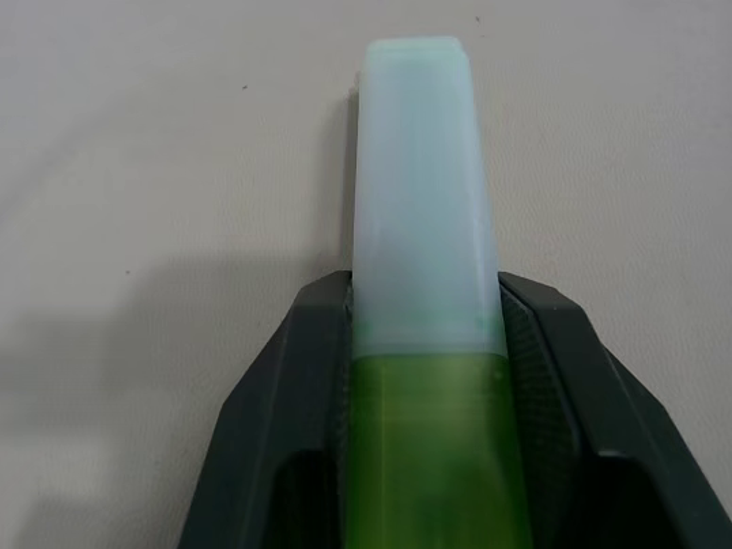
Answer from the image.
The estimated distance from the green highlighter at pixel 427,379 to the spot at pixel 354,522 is 22 mm.
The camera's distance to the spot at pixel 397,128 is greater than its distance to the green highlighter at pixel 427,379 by 31 mm.
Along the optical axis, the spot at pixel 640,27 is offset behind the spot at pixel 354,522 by 54 mm.
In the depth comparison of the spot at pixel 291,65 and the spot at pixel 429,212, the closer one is the spot at pixel 429,212.
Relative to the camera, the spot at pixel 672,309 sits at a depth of 97 mm.
